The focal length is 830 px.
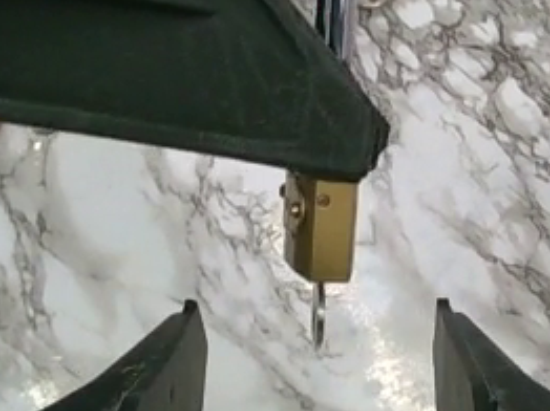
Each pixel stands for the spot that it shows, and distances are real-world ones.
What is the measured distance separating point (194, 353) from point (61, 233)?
0.360 metres

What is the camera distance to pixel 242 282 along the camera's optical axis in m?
0.454

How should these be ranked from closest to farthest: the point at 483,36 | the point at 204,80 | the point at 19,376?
the point at 204,80, the point at 19,376, the point at 483,36

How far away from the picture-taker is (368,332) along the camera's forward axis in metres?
0.431

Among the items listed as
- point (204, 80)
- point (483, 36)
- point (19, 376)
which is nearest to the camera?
point (204, 80)

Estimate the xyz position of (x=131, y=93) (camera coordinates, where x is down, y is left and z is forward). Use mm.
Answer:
(-18, 23, 138)

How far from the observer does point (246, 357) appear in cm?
43.6

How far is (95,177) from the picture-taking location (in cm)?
49.6

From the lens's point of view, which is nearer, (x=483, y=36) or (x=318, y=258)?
(x=318, y=258)

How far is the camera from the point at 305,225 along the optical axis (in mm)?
146

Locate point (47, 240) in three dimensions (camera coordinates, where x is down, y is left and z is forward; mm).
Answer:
(20, 129, 484)

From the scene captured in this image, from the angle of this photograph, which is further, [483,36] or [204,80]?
[483,36]

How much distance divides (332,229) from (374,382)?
29.1 cm

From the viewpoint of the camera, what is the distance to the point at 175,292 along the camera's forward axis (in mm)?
458

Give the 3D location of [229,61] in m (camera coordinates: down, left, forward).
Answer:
(-0.023, 0.007, 0.137)

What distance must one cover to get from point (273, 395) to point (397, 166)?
0.145 metres

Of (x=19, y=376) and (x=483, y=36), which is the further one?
(x=483, y=36)

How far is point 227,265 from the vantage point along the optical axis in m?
0.459

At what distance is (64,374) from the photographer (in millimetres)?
450

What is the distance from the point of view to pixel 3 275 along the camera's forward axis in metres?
0.479

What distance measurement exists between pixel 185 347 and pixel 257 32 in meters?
0.052

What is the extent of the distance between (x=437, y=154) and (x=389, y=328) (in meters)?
0.106

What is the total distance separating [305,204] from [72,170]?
37.5 cm
